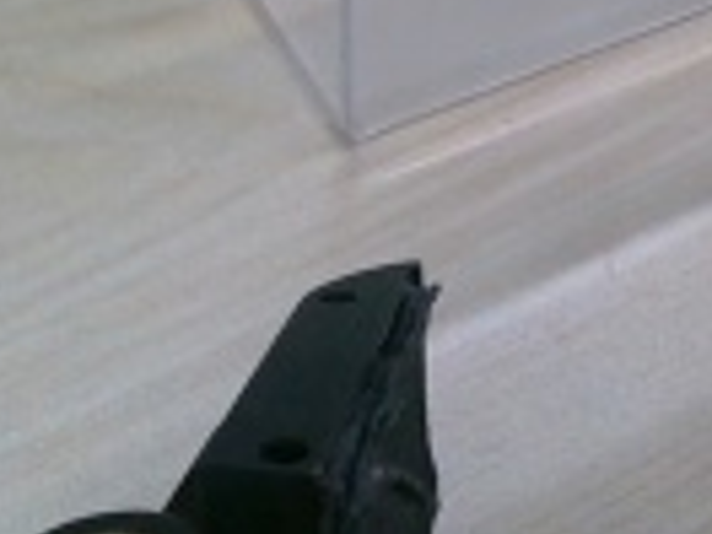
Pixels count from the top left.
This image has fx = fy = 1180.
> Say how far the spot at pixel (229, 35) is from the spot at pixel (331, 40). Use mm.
16 millimetres
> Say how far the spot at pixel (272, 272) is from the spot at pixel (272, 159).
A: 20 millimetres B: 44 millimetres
A
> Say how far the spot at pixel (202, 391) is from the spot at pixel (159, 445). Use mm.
9 millimetres
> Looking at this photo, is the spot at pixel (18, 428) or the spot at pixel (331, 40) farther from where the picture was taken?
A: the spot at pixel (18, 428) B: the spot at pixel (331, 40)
B
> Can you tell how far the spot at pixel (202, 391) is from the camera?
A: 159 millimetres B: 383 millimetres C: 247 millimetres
A
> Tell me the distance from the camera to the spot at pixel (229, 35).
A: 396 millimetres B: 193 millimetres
B
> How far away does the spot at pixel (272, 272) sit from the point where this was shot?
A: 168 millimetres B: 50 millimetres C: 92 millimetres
A
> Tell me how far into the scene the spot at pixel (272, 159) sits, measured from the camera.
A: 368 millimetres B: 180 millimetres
B
